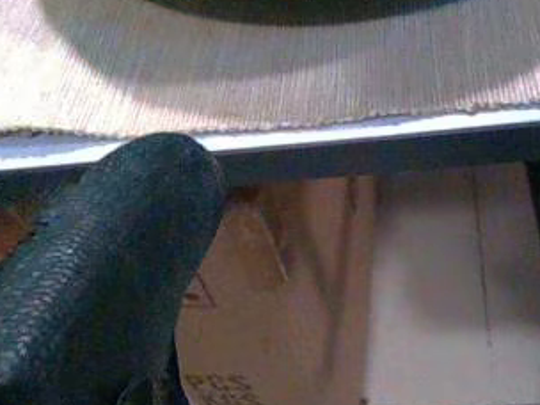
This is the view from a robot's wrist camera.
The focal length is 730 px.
Would you say the surface at x=379, y=336 lies more than 25 inches from where the camera is?
[A] No [B] Yes
Answer: B
From where this photo was taken, how far away is the surface at x=489, y=39?
[A] 11.8 inches [B] 7.3 inches
Answer: B
How much farther from the viewer is the surface at x=302, y=246 than the surface at x=13, y=100?
[A] 7.5 inches [B] 12.2 inches
Answer: B
Along the viewing direction, how far away is the surface at x=226, y=77?
[A] 7.9 inches [B] 4.2 inches
Answer: A
What's the range from the camera to the surface at x=196, y=114?
[A] 7.7 inches [B] 16.0 inches
Answer: A
Depth to the surface at x=102, y=251, please.
[A] 2.8 inches [B] 4.5 inches
Answer: A
